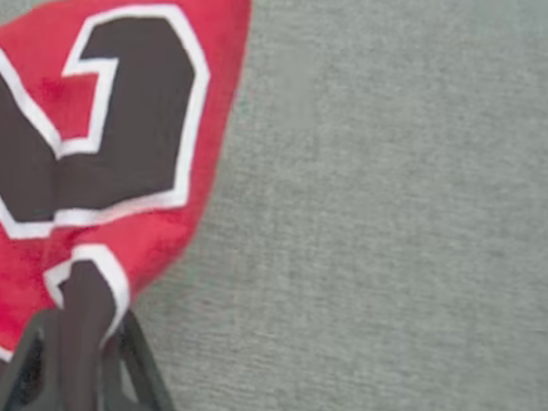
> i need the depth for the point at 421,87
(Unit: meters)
0.205
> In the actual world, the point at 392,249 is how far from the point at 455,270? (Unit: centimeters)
1.5
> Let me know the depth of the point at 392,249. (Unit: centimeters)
16.6
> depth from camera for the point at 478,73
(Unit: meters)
0.215
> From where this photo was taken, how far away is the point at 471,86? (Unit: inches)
8.3
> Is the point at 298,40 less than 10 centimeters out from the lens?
no
